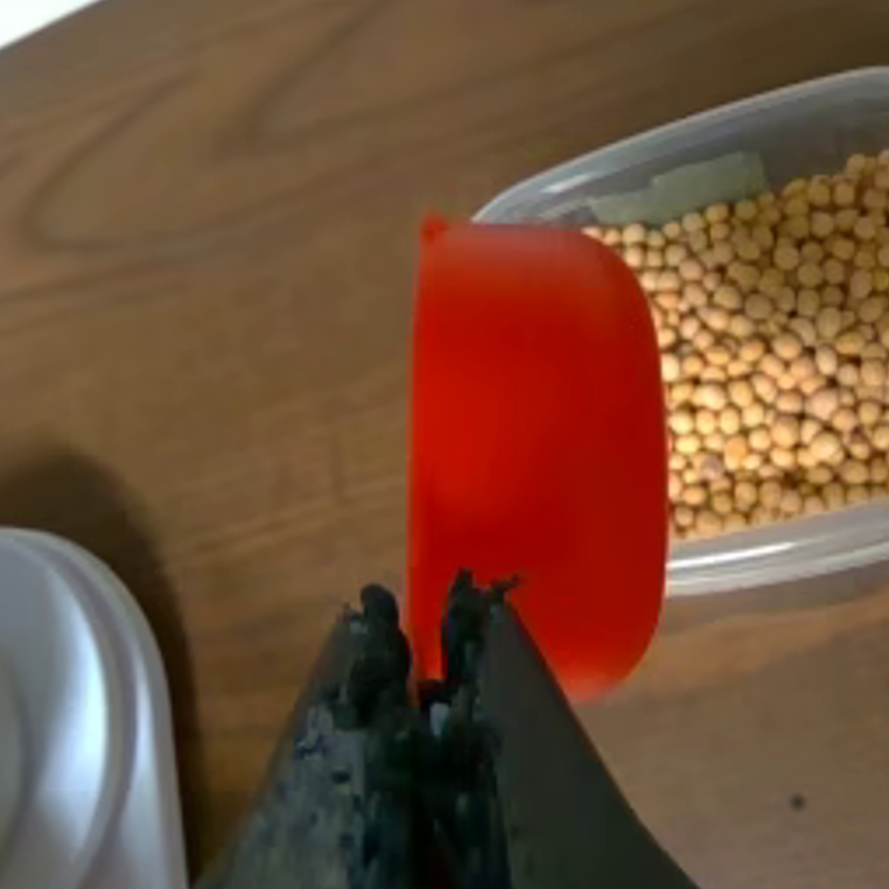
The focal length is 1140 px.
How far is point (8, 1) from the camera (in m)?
0.52
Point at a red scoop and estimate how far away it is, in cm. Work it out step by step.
Pixel: (540, 495)
Edge pixels: (414, 454), (663, 461)
Size in the image = √((663 - 414)² + (461 - 454)²) = 249 px
True size ≈ 2.5 cm
Distance from the camera = focal length · true size / size in the image = 1140 · 2.5 / 249 = 11.4 cm
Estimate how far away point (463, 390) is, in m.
0.11
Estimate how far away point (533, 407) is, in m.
0.11
